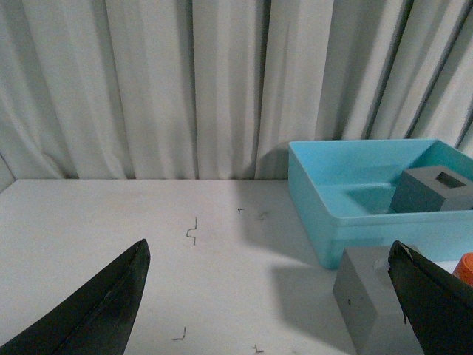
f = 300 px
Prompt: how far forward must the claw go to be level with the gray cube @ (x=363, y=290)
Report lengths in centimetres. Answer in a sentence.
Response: In the pointing direction, the distance still to close between the jaws and the gray cube @ (x=363, y=290) is 13.0 centimetres.

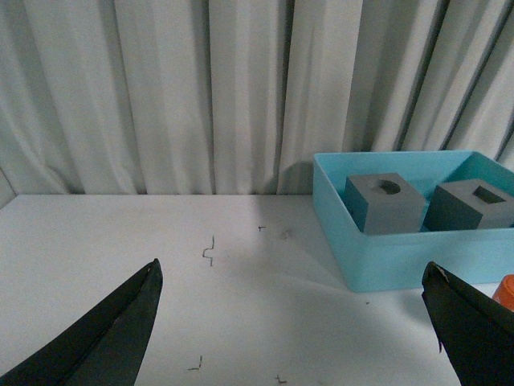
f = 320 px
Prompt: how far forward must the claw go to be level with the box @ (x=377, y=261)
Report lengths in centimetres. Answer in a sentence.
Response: In the pointing direction, the distance still to close between the jaws and the box @ (x=377, y=261) is 22.4 centimetres.

